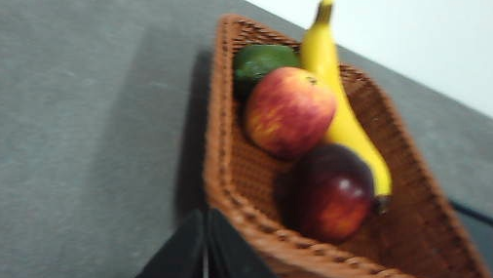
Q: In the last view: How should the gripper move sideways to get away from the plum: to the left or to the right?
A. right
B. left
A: B
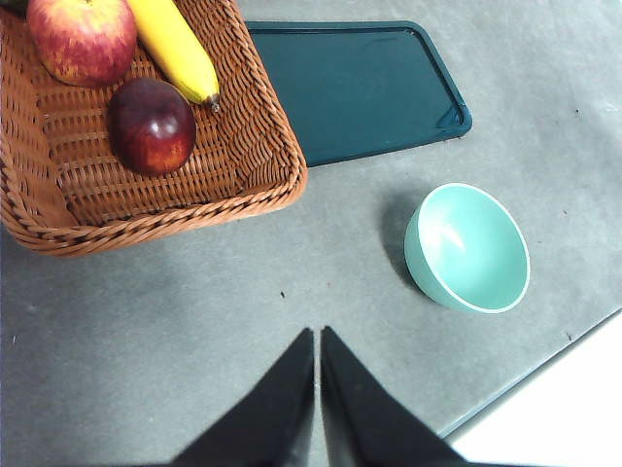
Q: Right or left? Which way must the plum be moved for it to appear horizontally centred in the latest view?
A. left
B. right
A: B
